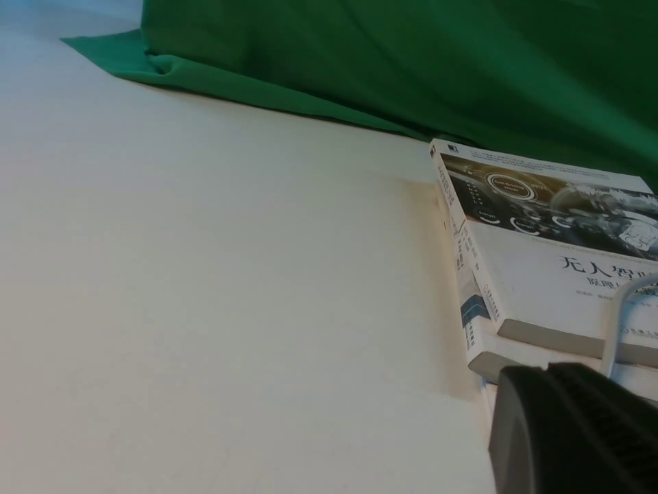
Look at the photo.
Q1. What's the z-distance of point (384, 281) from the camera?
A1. The camera is 0.374 metres from point (384, 281).

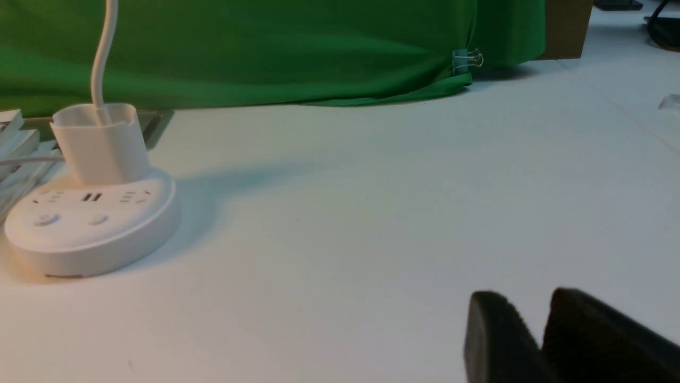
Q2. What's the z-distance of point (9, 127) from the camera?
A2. The camera is 0.459 metres from point (9, 127).

